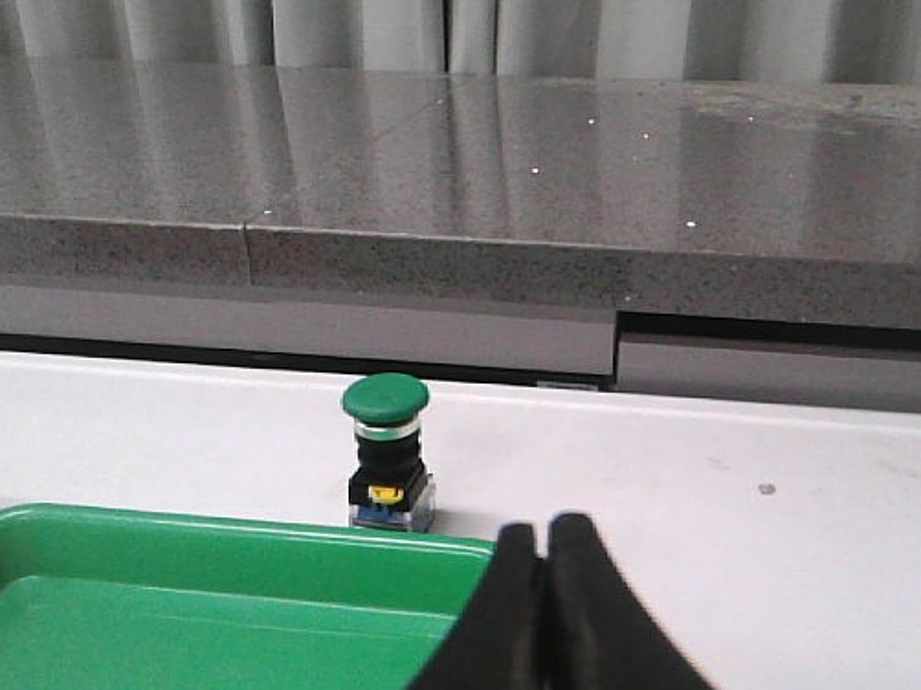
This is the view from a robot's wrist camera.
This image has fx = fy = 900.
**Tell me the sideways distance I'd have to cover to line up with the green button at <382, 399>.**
Left 0.072 metres.

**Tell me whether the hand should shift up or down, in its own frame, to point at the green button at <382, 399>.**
Down.

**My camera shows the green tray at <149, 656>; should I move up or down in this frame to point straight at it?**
Down.

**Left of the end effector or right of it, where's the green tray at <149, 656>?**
Left.

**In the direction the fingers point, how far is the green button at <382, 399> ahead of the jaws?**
0.259 metres.

